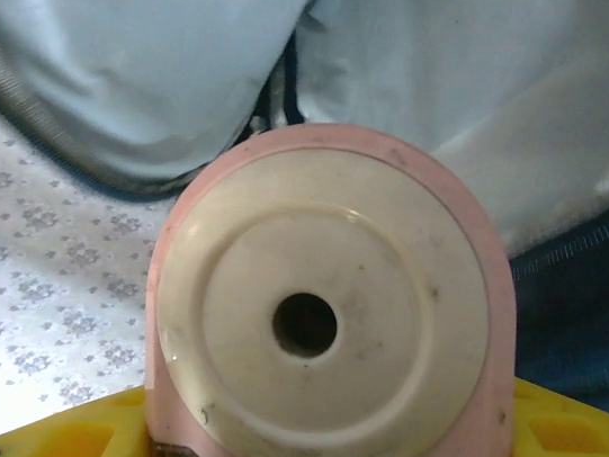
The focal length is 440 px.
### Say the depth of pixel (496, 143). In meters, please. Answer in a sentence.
The estimated depth of pixel (496, 143) from the camera is 0.163 m.

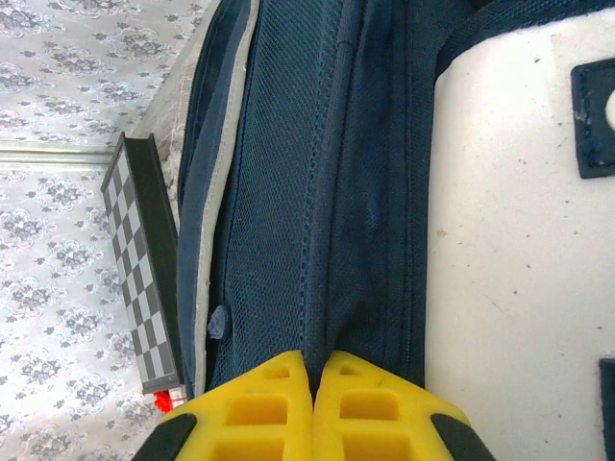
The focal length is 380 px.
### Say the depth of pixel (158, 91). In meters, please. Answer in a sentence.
The estimated depth of pixel (158, 91) from the camera is 0.557 m.

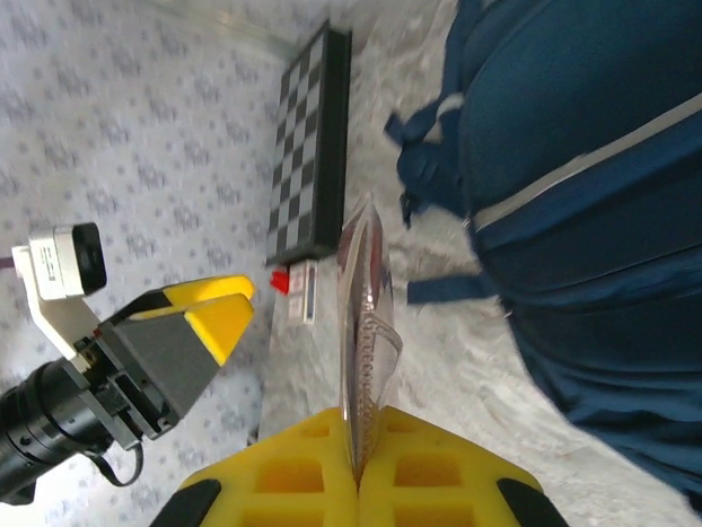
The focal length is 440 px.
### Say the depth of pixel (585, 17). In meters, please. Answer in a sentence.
The estimated depth of pixel (585, 17) from the camera is 0.194 m.

